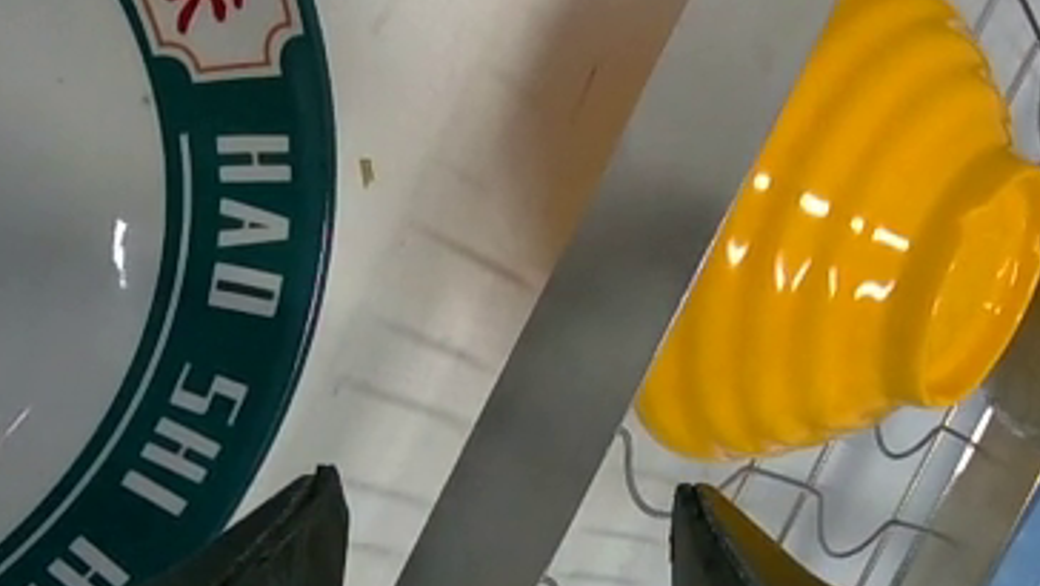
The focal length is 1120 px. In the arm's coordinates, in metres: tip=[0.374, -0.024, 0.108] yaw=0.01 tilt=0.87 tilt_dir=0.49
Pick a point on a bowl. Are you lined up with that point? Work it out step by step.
Bowl: at (875, 261)
Going straight down, the gripper lands at: (180, 300)
Error right in the picture ~ 0.104 m
Error up in the picture ~ 0.000 m
Picture right, in the arm's axes = (cos(yaw), sin(yaw)) = (cos(0.01), sin(0.01)) = (1.000, 0.010)
Picture up, in the arm's axes = (-sin(yaw), cos(yaw)) = (-0.010, 1.000)
Move = error right * picture right + error up * picture up = 0.104 * (1.000, 0.010) + 0.000 * (-0.010, 1.000) = (0.104, 0.001) m
Target = tip + move = (0.374, -0.024) + (0.104, 0.001) = (0.478, -0.023) m
Distance to move = sqrt(0.104**2 + 0.001**2) = 0.104 m
Lined up (within 0.02 m)? 0.104 >= 0.02, so no
